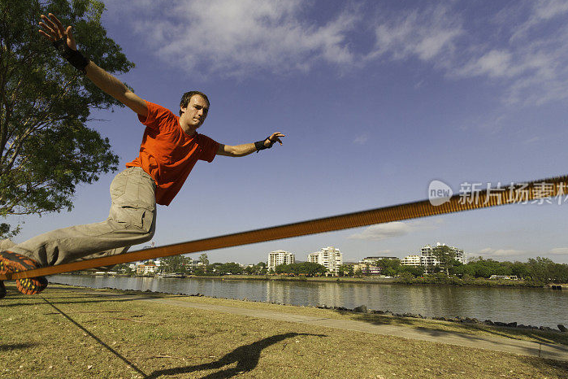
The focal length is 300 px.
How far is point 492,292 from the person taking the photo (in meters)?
53.0

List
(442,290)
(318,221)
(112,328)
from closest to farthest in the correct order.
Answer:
(318,221)
(112,328)
(442,290)

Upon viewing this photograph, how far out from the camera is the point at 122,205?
2.32 meters

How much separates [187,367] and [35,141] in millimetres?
14217

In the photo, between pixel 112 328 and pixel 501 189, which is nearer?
pixel 501 189

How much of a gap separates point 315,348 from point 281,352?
2.34 ft

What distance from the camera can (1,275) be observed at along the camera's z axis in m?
2.52

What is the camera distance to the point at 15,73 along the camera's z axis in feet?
40.2

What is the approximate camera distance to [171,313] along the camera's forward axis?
9.18 m

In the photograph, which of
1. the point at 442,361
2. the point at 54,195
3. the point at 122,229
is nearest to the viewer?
the point at 122,229

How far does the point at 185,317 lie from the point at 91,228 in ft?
23.6

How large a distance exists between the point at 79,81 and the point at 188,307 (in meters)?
11.0

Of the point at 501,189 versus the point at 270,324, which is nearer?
the point at 501,189

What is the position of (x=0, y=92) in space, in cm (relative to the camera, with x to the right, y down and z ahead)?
(-1093, -374, 1173)

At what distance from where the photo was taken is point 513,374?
4602 mm

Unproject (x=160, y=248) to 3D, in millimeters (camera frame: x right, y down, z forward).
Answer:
(-975, 466, 2388)

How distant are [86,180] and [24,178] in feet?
8.76

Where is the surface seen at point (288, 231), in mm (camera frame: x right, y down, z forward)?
(31, 269, 1940)

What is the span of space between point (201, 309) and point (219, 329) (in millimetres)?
4110

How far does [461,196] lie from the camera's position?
1.44 meters

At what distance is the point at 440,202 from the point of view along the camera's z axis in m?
1.46

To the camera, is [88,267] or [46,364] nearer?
[88,267]

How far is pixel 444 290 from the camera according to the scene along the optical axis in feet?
188
